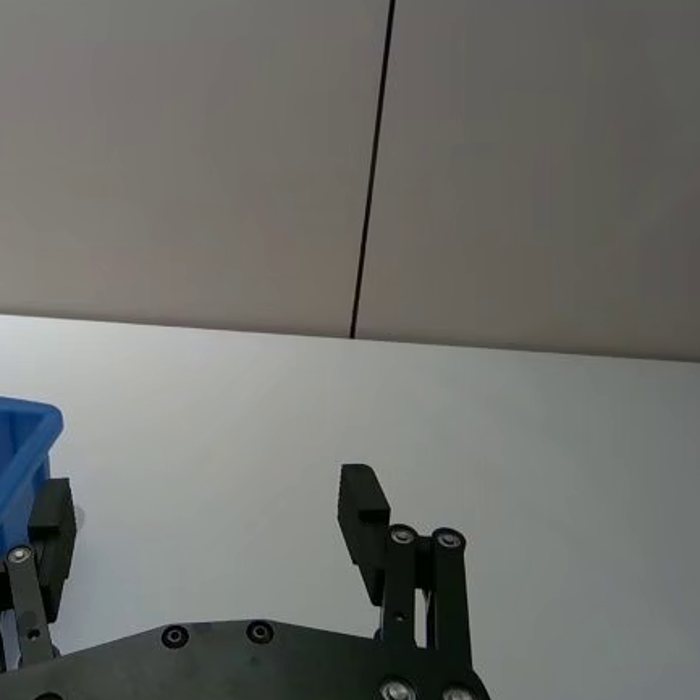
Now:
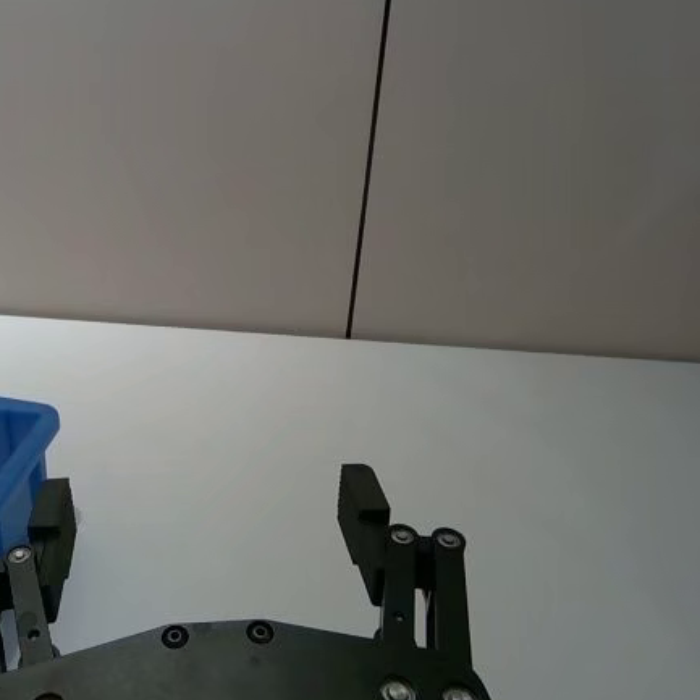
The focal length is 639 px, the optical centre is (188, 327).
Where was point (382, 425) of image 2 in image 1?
[386, 426]
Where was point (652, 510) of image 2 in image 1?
[659, 511]
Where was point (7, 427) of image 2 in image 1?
[10, 427]
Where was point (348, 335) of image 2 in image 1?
[352, 334]
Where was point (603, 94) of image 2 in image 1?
[609, 93]
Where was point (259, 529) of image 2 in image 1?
[263, 530]
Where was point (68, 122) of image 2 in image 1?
[72, 121]
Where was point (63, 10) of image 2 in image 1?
[67, 9]
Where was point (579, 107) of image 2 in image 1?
[585, 106]
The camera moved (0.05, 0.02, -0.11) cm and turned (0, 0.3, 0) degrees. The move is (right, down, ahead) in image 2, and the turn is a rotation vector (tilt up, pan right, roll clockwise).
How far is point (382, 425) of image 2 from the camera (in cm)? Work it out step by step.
In image 1: (386, 426)
Lens distortion: small
With the camera's turn undone = (386, 426) rotated by (0, -0.3, 0) degrees = (382, 426)
Disparity in y = 426 - 425 = 1 px, too small to triangulate
Depth ≈ 45.2 cm
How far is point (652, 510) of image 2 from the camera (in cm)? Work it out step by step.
In image 1: (659, 511)
Lens distortion: small
With the camera's turn undone = (659, 511) rotated by (0, -0.3, 0) degrees = (654, 510)
Disparity in x = 654 - 652 = 2 px, too small to triangulate
Depth ≈ 37.0 cm
